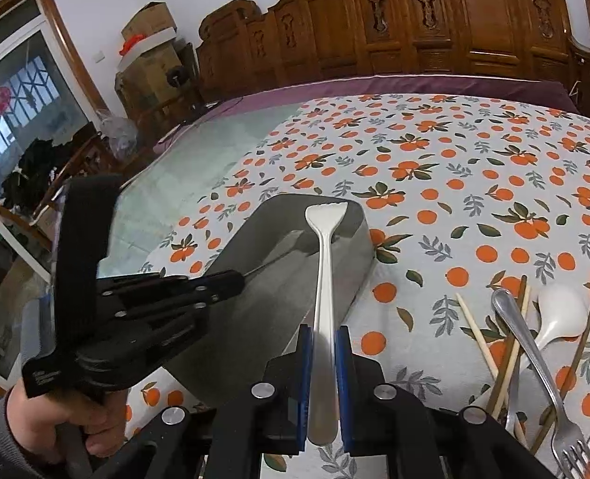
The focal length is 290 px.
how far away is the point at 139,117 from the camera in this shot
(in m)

~1.563m

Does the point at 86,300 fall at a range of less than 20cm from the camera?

yep

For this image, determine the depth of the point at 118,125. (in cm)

~161.1cm

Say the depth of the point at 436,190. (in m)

~0.309m

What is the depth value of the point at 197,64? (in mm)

~1727mm

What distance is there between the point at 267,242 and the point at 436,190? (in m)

~0.207m

